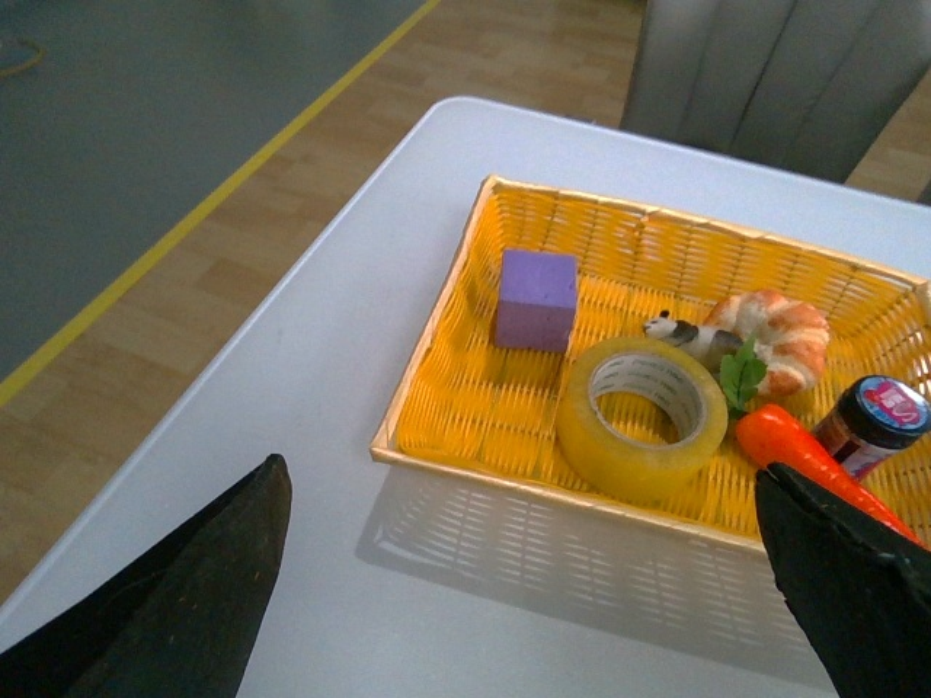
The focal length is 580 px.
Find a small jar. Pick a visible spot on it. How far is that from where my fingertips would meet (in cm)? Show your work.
Where the fingertips would meet: at (515, 478), depth ~ 10.2 cm
Small jar: at (880, 415), depth ~ 36.1 cm
Forward = object depth - fingertip depth = 36.1 - 10.2 = 25.9 cm
Right of the fingertips ~ 25.2 cm
Down from the fingertips ~ 1.6 cm
Distance = sqrt(forward**2 + right**2 + down**2) = sqrt(25.9**2 + 25.2**2 + 1.6**2) = 36.2 cm
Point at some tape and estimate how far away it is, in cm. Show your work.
Position in the image: (629, 468)
Edges: (571, 374), (705, 463)
Apparent size = sqrt((705 - 571)**2 + (463 - 374)**2) = 161 px
Actual size ~ 10.4 cm
Distance from the camera = focal length * actual size / apparent size = 580 * 10.4 / 161 = 37.5 cm
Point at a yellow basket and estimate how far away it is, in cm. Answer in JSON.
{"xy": [473, 406], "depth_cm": 45.1}
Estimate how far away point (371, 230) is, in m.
0.599
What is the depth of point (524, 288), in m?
0.440
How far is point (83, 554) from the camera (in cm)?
37.7
